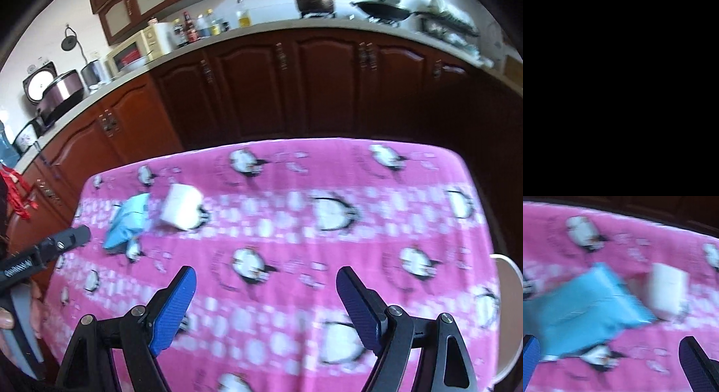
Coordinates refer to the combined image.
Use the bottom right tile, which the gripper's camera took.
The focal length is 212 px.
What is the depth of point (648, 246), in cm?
26.8
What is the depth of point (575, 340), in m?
0.183
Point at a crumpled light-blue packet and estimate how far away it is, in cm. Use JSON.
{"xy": [581, 309], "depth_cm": 19.0}
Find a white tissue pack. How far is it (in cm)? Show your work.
Location: (667, 289)
Endpoints: (664, 319), (666, 264)
Size in the image = √((666 - 664)² + (319 - 264)²) = 55 px
Real size ≈ 6.6 cm
Depth = focal length · real size / size in the image = 212 · 6.6 / 55 = 25.4 cm
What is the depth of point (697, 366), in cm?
8.6
